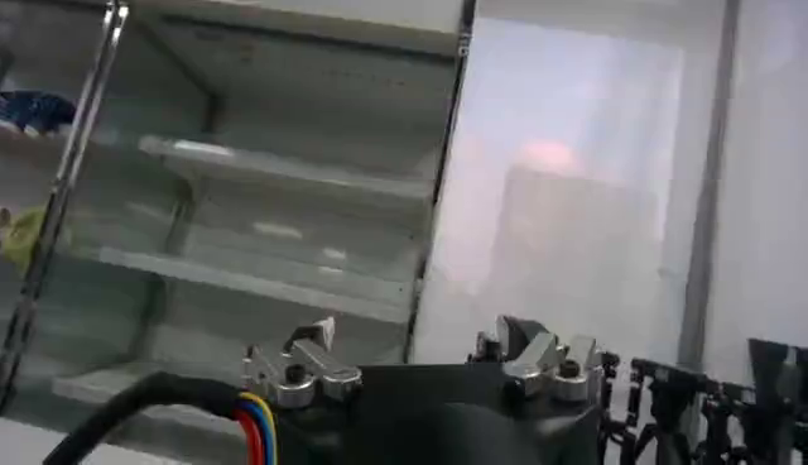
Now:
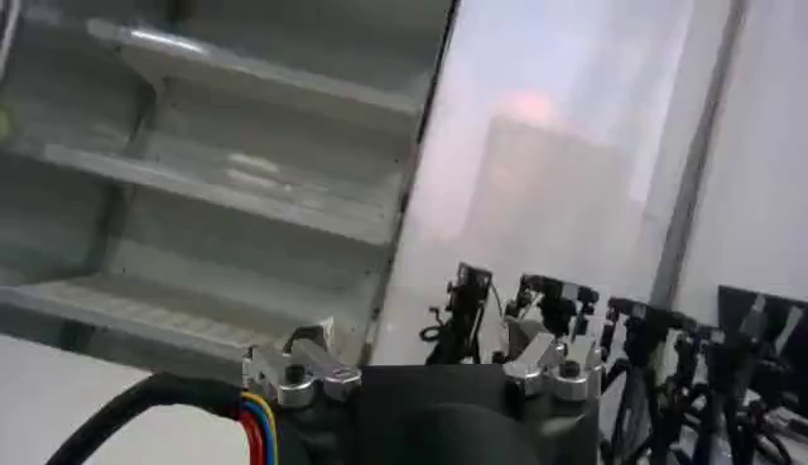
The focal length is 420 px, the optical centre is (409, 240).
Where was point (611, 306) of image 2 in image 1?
[635, 367]
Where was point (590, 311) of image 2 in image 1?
[612, 374]
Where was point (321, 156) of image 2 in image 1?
[341, 237]
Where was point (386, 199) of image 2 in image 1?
[404, 273]
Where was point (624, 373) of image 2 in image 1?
[654, 439]
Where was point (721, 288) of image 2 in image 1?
[751, 342]
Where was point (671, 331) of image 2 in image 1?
[697, 394]
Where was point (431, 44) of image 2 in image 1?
[437, 130]
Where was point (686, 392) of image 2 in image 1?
[725, 457]
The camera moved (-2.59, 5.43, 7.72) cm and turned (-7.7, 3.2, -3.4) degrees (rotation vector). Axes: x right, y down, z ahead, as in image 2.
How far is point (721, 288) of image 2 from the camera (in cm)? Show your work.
In image 1: (751, 342)
Lens distortion: small
With the camera's turn undone = (751, 342) rotated by (7.7, -3.2, 3.4) degrees = (701, 299)
Disparity in x = 701 - 721 = -20 px
Pixels from centre = 701 - 409 = 292 px
Depth = (focal length · move right - pixels from centre · move ahead) / disparity = (420 · (-2.59) - 292 · 7.72) / (-20) = (-1087.8 - 2254.24) / (-20) = -3342.04 / (-20) = 167.1 cm
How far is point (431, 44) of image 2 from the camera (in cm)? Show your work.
In image 1: (437, 130)
Lens distortion: small
With the camera's turn undone = (437, 130) rotated by (7.7, -3.2, 3.4) degrees = (423, 69)
Disparity in y = 69 - 44 = 25 px
Pixels from centre = 69 - 240 = -171 px
Depth = (focal length · move down - pixels from centre · move ahead) / disparity = (420 · 5.43 - (-171) · 7.72) / 25 = (2280.6 - (-1320.12)) / 25 = 3600.72 / 25 = 144.0 cm
